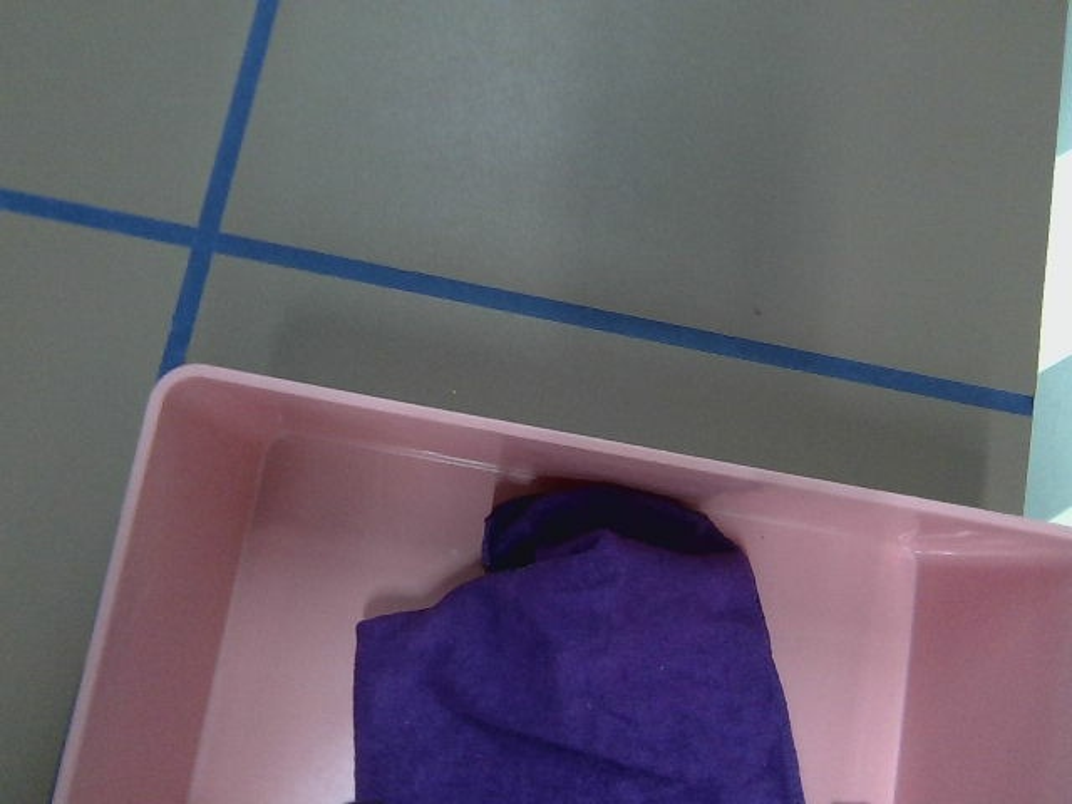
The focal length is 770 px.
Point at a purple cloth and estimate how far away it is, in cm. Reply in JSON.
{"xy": [600, 670], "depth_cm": 30.5}
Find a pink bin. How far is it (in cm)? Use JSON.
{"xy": [292, 511], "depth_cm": 34.3}
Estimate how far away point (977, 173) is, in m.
0.393
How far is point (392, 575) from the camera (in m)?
0.342
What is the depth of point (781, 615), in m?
0.352
